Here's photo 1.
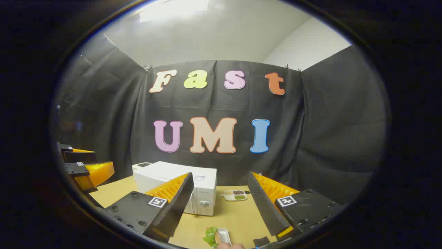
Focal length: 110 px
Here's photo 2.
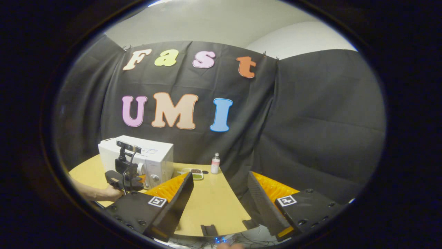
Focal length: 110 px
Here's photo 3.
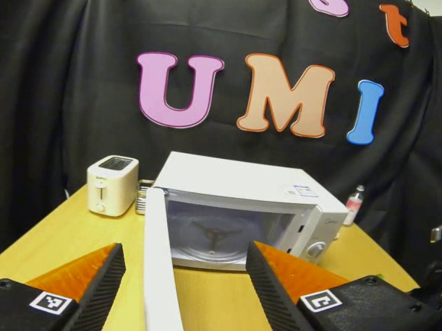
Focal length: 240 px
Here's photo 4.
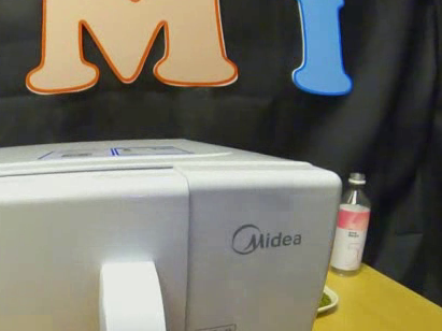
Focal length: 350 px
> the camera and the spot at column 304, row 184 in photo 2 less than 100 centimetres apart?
Yes
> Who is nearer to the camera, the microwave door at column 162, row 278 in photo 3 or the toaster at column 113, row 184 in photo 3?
The microwave door
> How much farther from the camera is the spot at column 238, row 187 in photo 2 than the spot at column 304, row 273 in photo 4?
91.1 centimetres
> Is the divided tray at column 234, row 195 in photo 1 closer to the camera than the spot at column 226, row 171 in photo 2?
Yes
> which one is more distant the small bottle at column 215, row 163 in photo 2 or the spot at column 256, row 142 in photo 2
The spot at column 256, row 142 in photo 2
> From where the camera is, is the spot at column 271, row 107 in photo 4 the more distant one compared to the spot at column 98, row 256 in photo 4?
Yes
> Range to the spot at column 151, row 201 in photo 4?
10.9 centimetres
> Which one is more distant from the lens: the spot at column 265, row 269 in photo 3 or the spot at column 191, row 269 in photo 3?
The spot at column 191, row 269 in photo 3
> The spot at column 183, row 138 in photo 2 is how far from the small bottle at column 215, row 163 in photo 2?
34.7 centimetres
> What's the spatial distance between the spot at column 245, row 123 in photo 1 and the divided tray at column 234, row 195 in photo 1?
64.2 centimetres
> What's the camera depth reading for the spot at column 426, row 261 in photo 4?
73.8 centimetres
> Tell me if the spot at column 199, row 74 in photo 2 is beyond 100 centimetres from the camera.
No
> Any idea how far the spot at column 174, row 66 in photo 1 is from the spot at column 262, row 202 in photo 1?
127.4 centimetres
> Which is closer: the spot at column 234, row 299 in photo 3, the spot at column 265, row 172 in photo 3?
The spot at column 234, row 299 in photo 3
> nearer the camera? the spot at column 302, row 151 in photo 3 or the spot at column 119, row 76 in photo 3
The spot at column 119, row 76 in photo 3
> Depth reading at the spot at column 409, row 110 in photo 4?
71.1 centimetres
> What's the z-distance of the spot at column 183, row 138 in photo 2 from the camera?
87.1 centimetres
